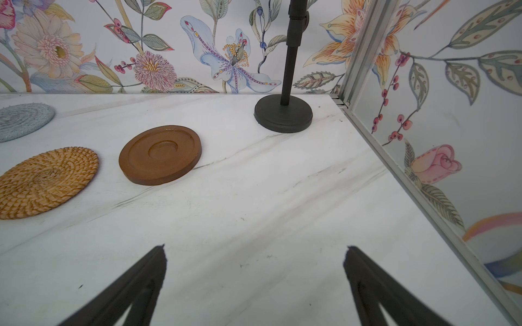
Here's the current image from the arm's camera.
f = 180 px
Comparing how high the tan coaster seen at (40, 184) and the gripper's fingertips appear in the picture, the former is higher.
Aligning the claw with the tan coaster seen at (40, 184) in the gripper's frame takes 25.7 centimeters to the left and 3.8 centimeters down.
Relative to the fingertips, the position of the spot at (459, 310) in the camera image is lower.
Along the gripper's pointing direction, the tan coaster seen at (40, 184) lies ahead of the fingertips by 11.6 centimeters.
